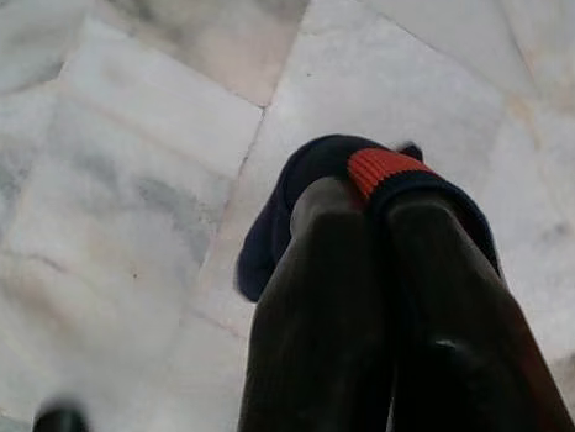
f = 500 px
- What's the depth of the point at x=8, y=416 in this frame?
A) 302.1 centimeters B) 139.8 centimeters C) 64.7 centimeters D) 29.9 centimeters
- C) 64.7 centimeters
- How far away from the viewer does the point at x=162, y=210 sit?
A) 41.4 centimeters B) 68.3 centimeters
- B) 68.3 centimeters
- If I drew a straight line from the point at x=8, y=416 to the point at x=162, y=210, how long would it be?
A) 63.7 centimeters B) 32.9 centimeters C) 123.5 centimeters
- B) 32.9 centimeters
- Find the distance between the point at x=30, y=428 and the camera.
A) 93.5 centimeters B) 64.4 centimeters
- B) 64.4 centimeters
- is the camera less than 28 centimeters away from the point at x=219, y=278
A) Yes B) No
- B) No
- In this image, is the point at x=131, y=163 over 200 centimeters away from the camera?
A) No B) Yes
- A) No
